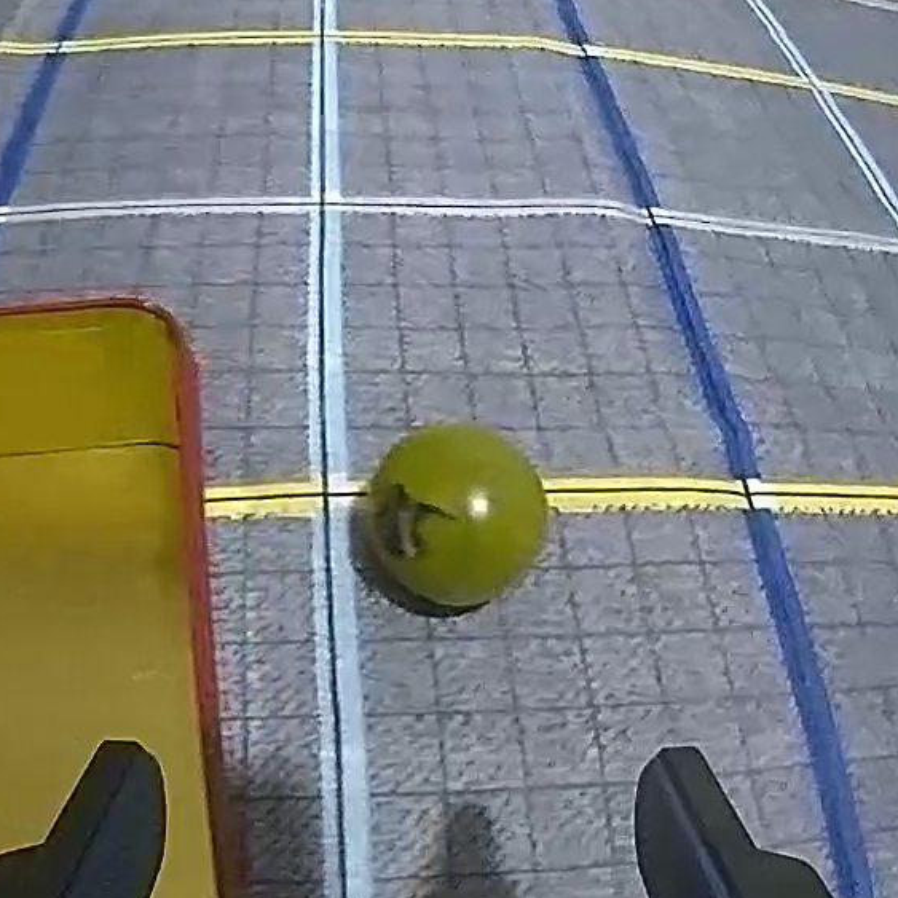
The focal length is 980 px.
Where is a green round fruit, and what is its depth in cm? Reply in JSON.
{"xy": [456, 509], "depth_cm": 18.7}
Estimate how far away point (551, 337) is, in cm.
25.6
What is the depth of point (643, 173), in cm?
30.6
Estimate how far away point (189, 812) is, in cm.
17.8
